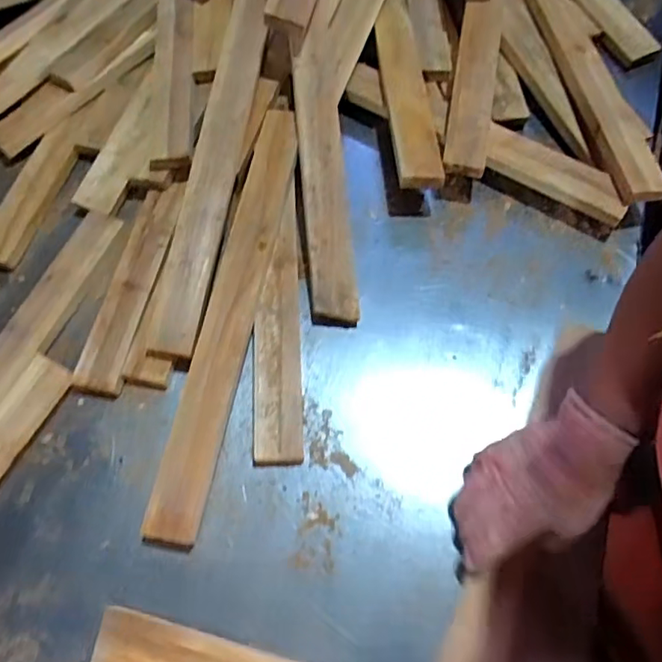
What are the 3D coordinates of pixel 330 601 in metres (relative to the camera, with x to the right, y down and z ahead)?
(0.000, 0.257, 0.528)

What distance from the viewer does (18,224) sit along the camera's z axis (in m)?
0.704

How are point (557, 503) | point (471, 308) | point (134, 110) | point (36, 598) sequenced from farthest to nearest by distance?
point (134, 110), point (471, 308), point (36, 598), point (557, 503)

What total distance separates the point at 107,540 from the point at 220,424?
158 mm

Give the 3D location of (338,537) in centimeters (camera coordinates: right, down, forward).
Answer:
(0.8, 20.3, 54.9)

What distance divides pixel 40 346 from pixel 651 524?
2.157 feet

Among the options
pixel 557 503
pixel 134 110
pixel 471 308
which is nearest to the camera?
pixel 557 503

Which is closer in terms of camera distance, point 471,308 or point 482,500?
point 482,500

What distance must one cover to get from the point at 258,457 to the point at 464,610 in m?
0.238

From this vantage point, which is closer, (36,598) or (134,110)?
(36,598)

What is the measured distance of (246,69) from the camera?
68.4 centimetres

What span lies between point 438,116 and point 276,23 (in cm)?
23.7

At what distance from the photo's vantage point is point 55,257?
27.78 inches

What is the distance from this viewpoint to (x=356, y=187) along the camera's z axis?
0.708m

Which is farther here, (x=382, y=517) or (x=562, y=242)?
(x=562, y=242)

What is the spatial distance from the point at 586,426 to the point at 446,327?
206 millimetres

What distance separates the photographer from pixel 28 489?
57.5 centimetres

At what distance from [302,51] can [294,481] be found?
1.731 ft

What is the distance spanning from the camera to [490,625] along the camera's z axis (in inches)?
19.10

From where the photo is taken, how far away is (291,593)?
53.0 cm

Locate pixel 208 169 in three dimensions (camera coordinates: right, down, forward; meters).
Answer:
(-0.143, -0.187, 0.649)

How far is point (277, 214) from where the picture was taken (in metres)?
0.679

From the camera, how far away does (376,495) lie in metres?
0.567
